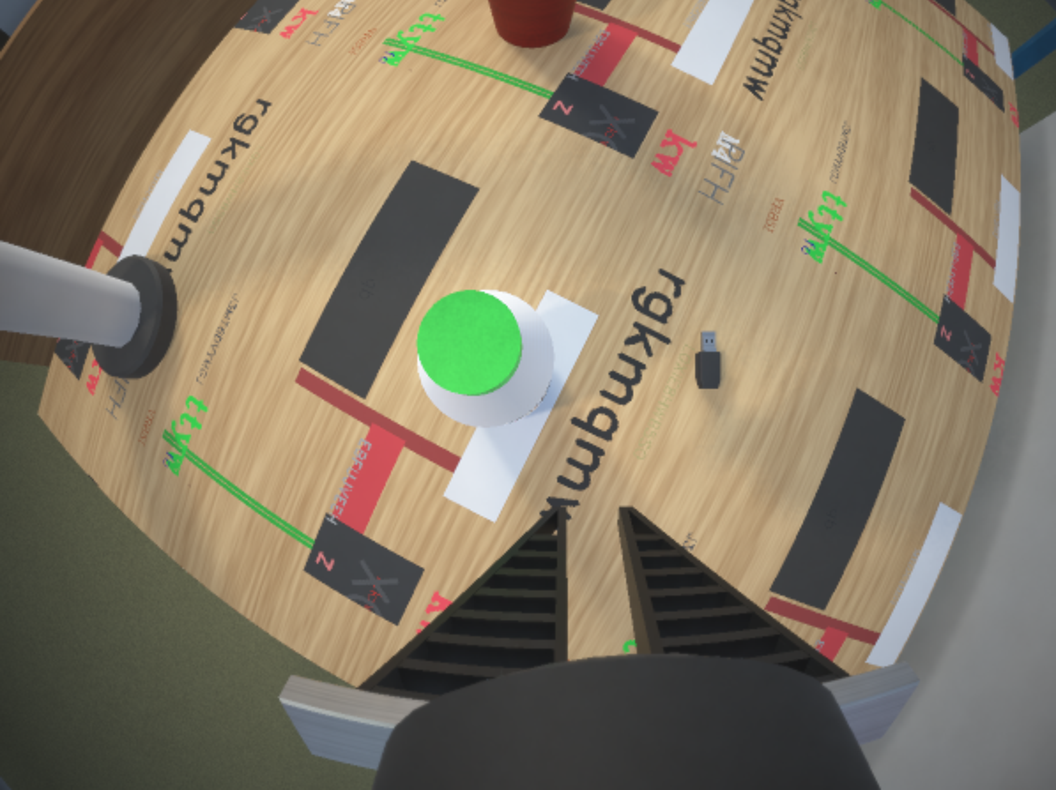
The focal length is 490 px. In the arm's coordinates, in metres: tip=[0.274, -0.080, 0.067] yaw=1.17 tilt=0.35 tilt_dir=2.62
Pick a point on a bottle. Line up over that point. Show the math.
Bottle: pixel (483, 356)
Where the gripper would land: (564, 459)
Offset right in the image ≈ -0.030 m
Offset up in the image ≈ 0.043 m
Image right, in the arm's axes = (cos(yaw), sin(yaw)) = (cos(1.17), sin(1.17)) = (0.390, 0.921)
Image up, in the arm's axes = (-sin(yaw), cos(yaw)) = (-0.921, 0.390)
Move = offset right × image right + offset up × image up = -0.030 × (0.390, 0.921) + 0.043 × (-0.921, 0.390) = (-0.051, -0.011) m
New position = tip + move = (0.274, -0.080) + (-0.051, -0.011) = (0.223, -0.091) m
Length of the move = √((-0.051)² + (-0.011)²) = 0.052 m
Lined up already (within 0.02 m)? 0.052 ≥ 0.02, so no
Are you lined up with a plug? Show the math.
Plug: pixel (708, 363)
Where the gripper would land: (564, 459)
Offset right in the image ≈ 0.081 m
Offset up in the image ≈ 0.056 m
Image right, in the arm's axes = (cos(yaw), sin(yaw)) = (cos(1.17), sin(1.17)) = (0.390, 0.921)
Image up, in the arm's axes = (-sin(yaw), cos(yaw)) = (-0.921, 0.390)
Move = offset right × image right + offset up × image up = 0.081 × (0.390, 0.921) + 0.056 × (-0.921, 0.390) = (-0.020, 0.096) m
New position = tip + move = (0.274, -0.080) + (-0.020, 0.096) = (0.254, 0.016) m
Length of the move = √((-0.020)² + 0.096²) = 0.098 m
Lined up (within 0.02 m)? 0.098 ≥ 0.02, so no
